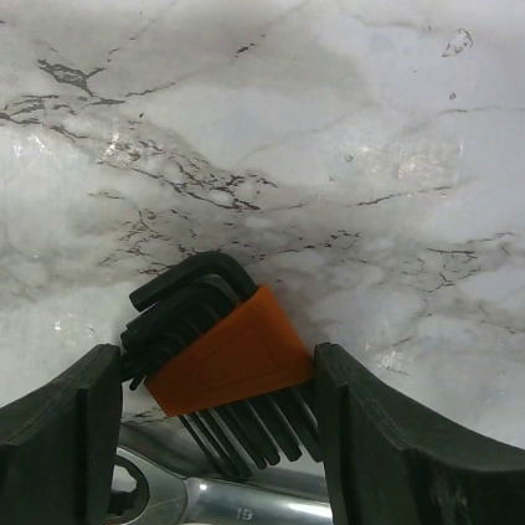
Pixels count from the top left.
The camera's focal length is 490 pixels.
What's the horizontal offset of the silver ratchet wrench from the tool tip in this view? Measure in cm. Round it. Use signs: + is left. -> +2
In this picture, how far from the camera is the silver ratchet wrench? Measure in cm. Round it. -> 16
